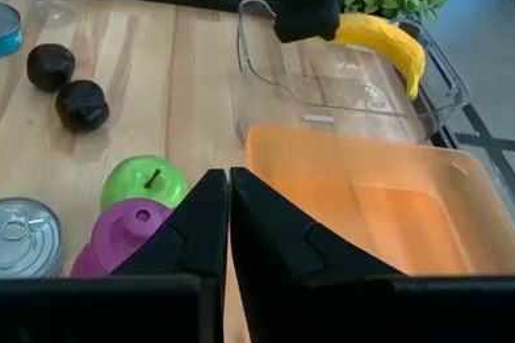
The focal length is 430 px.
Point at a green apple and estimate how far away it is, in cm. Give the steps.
Location: (146, 176)
Edges: (103, 183), (185, 181)
Apparent size = √((185 - 103)² + (183 - 181)²) = 82 px
Physical size ≈ 7.1 cm
Distance from the camera = focal length × physical size / apparent size = 430 × 7.1 / 82 = 37.2 cm
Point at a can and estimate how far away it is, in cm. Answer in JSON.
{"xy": [8, 242], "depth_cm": 35.1}
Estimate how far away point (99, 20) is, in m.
0.639
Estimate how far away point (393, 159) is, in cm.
46.7
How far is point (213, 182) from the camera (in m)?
0.095
